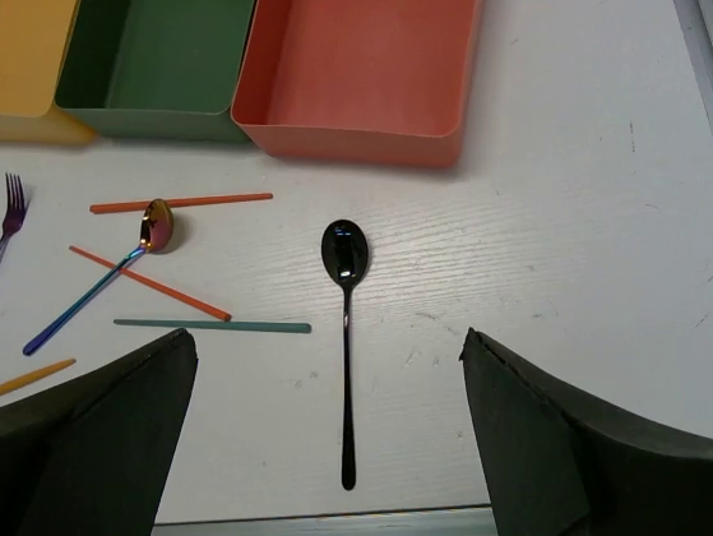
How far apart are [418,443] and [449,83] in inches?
11.63

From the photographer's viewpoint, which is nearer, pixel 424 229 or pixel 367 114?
pixel 424 229

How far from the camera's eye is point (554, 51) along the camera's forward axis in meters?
0.416

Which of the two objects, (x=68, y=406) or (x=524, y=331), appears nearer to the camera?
(x=68, y=406)

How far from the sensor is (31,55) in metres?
0.544

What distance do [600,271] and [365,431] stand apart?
0.215 meters

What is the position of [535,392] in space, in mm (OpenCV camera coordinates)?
(34, 24, 95)

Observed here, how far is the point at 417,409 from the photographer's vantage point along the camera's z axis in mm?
381

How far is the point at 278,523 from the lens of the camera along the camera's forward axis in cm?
38.5

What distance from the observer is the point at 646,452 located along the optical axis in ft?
0.202

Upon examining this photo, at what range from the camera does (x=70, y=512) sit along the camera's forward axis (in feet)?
0.265

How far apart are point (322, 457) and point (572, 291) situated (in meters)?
0.230

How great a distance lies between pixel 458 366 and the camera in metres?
0.380

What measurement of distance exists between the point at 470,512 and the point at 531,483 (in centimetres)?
29.9

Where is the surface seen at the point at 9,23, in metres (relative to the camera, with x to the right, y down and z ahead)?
(-0.390, -0.275, 0.561)

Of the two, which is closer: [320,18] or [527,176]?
[527,176]

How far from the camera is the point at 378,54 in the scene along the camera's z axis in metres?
0.450

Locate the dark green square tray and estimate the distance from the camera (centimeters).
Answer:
(160,37), 51.0 centimeters
